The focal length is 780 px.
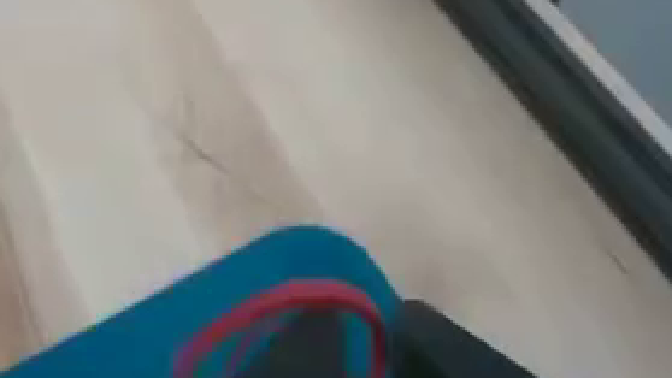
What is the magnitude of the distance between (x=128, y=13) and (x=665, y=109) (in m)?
1.334

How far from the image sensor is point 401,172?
0.961 feet

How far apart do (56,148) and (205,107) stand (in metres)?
0.059

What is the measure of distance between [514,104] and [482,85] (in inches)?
0.59

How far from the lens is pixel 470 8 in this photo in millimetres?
328

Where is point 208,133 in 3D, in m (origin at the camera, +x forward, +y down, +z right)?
(0.297, -0.021, -0.050)

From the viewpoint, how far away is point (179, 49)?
0.321 m

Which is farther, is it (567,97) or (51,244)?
(567,97)

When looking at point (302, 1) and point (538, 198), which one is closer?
point (538, 198)

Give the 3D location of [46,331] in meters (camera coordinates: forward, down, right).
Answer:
(0.249, 0.047, -0.095)

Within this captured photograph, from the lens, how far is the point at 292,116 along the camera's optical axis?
0.304 metres

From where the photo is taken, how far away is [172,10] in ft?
1.092

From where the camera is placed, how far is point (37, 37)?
32.0 cm

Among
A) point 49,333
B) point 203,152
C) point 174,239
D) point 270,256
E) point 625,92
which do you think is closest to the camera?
point 270,256

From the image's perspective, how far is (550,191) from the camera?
292 mm

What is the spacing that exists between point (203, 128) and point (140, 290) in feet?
0.232

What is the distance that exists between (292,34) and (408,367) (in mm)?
253

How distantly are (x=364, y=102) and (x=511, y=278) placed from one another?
0.090m

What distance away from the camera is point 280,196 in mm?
284

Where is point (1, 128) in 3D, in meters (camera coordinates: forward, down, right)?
(0.293, -0.023, -0.130)

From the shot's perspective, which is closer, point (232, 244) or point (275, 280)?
point (275, 280)

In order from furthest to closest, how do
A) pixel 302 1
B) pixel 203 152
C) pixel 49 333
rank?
pixel 302 1 > pixel 203 152 > pixel 49 333

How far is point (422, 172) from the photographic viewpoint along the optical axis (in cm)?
29.3
